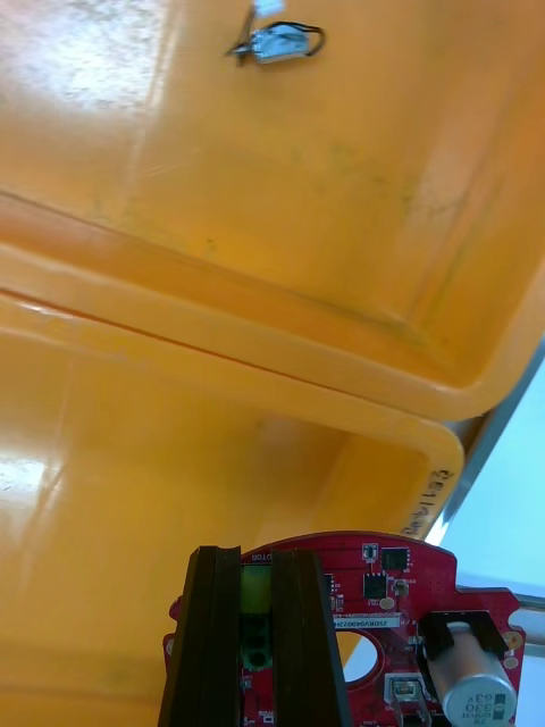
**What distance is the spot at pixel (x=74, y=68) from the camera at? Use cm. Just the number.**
17.7

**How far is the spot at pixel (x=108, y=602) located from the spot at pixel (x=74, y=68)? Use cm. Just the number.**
28.8

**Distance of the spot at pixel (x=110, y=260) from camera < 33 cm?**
Yes.

